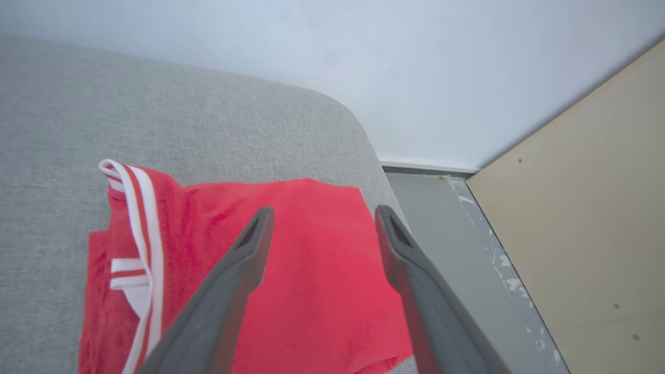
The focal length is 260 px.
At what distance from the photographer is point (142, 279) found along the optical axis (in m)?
0.131

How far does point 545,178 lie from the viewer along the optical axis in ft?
2.658

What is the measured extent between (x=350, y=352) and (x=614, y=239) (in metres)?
0.903

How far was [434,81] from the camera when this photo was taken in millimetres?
569

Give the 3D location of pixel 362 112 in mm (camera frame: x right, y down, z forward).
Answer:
(68, -218, 589)

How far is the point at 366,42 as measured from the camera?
1.486 feet

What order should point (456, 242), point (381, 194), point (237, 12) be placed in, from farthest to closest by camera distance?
point (456, 242)
point (237, 12)
point (381, 194)

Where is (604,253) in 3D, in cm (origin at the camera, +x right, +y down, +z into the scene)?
(75.3, 13.2, 67.3)

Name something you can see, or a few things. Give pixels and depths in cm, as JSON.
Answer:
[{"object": "beige panel", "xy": [581, 208], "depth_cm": 72.4}]

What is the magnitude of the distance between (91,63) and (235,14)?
0.219m

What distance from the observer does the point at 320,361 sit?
0.486ft

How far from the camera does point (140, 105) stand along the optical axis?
0.216m

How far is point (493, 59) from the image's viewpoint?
1.844ft

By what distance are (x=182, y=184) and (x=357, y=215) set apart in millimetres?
144

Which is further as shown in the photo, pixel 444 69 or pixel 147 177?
pixel 444 69

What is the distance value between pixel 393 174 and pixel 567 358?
0.774 m

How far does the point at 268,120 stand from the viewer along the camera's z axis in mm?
282

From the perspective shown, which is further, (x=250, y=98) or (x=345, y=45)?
(x=345, y=45)
